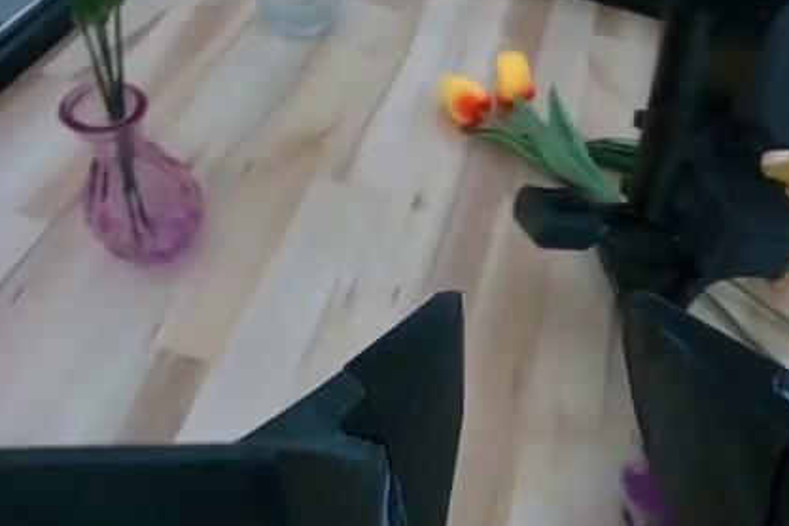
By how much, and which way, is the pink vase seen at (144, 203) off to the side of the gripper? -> With respect to the gripper tips, the lateral displacement of the pink vase seen at (144, 203) is 7.6 inches to the left.
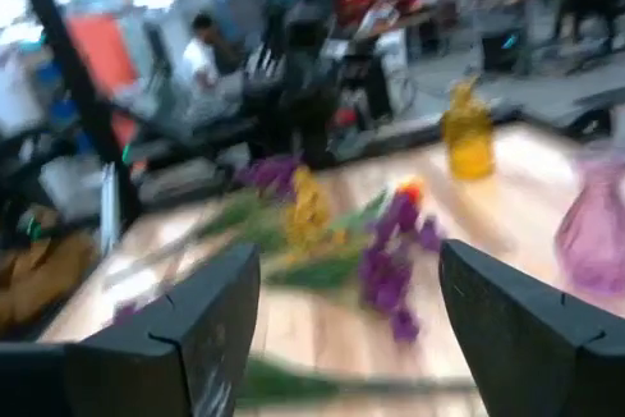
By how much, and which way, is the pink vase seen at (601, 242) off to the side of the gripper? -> With respect to the gripper tips, the lateral displacement of the pink vase seen at (601, 242) is 8.1 inches to the right.
